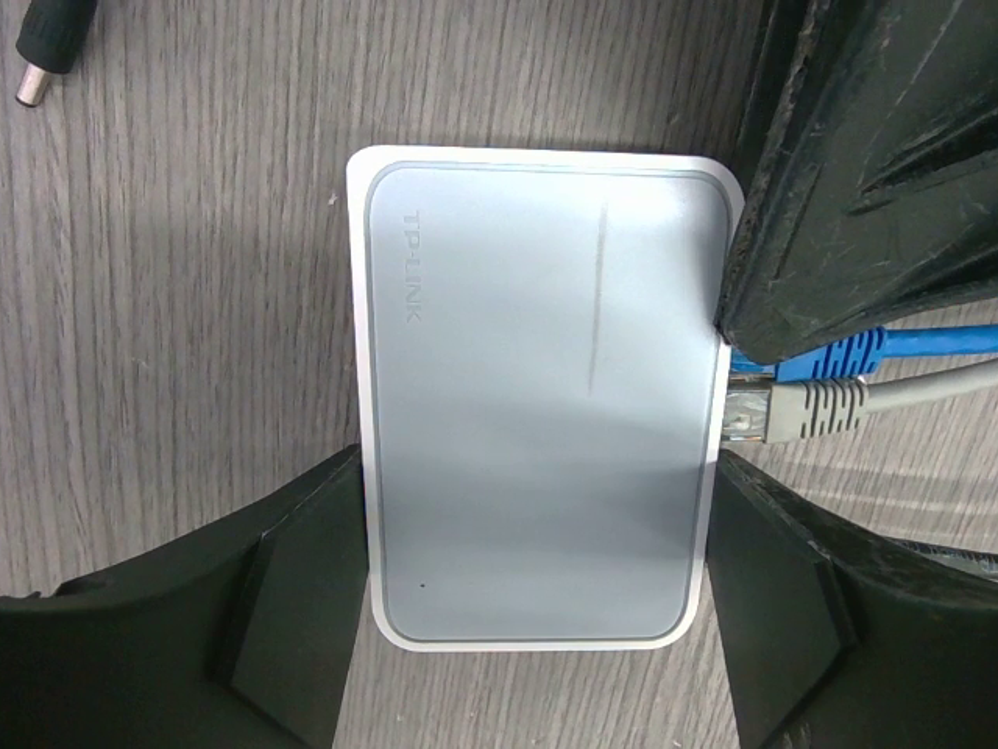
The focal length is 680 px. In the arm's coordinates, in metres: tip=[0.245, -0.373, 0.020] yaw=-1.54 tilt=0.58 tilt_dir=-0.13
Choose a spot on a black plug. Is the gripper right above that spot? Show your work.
Black plug: at (58, 39)
Where the gripper would land: (532, 458)
Offset right in the picture ≈ -0.081 m
Offset up in the picture ≈ 0.083 m
Picture right, in the arm's axes = (cos(yaw), sin(yaw)) = (cos(-1.54), sin(-1.54)) = (0.031, -1.000)
Picture up, in the arm's axes = (-sin(yaw), cos(yaw)) = (1.000, 0.031)
Move = offset right · picture right + offset up · picture up = -0.081 · (0.031, -1.000) + 0.083 · (1.000, 0.031) = (0.080, 0.084) m
Goal = tip + move = (0.245, -0.373) + (0.080, 0.084) = (0.325, -0.289) m
Length of the move = √(0.080² + 0.084²) = 0.116 m
Lined up (within 0.02 m)? 0.116 ≥ 0.02, so no
